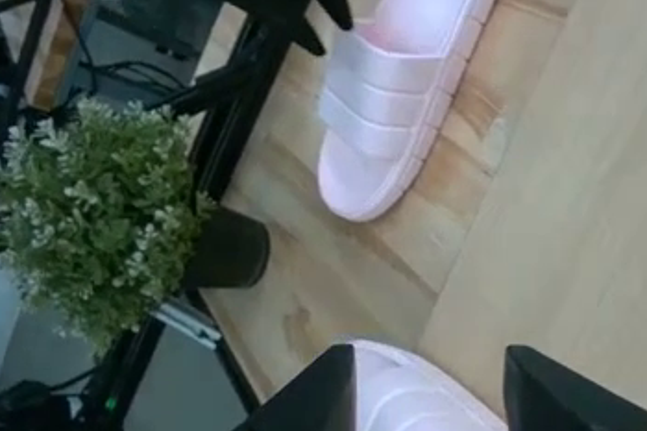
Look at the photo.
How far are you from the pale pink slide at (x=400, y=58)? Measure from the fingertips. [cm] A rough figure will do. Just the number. 30
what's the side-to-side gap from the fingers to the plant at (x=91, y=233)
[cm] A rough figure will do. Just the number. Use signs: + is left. 21
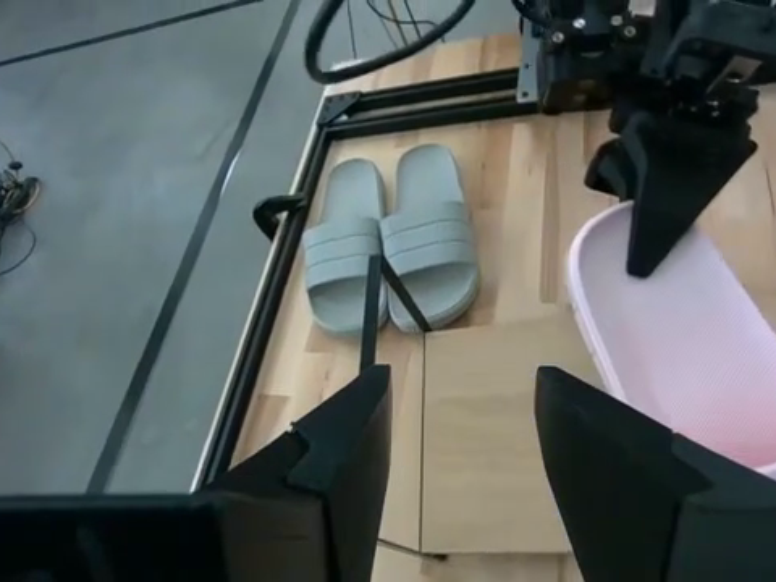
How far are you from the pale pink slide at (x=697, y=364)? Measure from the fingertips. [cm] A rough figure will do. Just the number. 18
